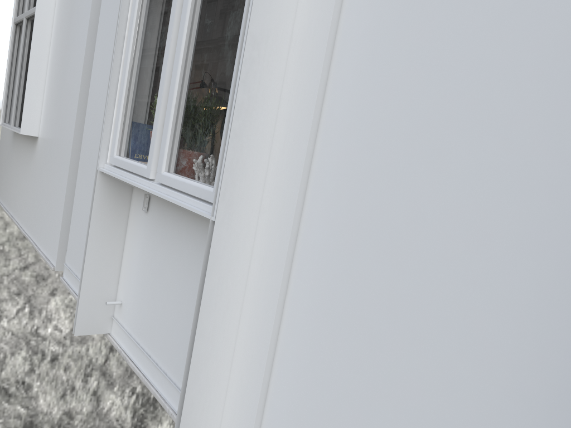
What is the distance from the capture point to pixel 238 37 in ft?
4.87

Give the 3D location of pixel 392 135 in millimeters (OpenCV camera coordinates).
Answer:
(248, -178, 1146)

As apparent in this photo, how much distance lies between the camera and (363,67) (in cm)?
123

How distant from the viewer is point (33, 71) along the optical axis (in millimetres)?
3855

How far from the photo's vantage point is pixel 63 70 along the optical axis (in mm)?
3519

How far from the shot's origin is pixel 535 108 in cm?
89

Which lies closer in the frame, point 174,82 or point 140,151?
point 174,82

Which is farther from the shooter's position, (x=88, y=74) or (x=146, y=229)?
(x=88, y=74)

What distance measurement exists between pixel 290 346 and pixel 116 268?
130cm

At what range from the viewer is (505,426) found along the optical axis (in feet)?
2.93

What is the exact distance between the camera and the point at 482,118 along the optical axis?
973 millimetres

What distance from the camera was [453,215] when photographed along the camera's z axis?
1.01m

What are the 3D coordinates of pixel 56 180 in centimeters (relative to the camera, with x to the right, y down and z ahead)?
(-160, -22, 345)

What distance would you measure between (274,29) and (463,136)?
657 mm

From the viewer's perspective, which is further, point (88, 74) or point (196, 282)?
point (88, 74)

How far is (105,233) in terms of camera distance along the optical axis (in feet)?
7.58

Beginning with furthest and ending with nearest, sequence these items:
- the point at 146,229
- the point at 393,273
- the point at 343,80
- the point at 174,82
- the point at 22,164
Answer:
the point at 22,164 → the point at 146,229 → the point at 174,82 → the point at 343,80 → the point at 393,273

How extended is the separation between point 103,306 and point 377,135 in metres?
1.74

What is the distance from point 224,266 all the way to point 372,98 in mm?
634

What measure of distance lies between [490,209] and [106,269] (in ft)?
6.21

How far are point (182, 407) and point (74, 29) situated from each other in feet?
9.36

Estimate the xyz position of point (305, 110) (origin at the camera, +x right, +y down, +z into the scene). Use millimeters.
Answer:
(54, -280, 1355)

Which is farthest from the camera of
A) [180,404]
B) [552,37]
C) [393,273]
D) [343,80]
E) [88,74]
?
[88,74]
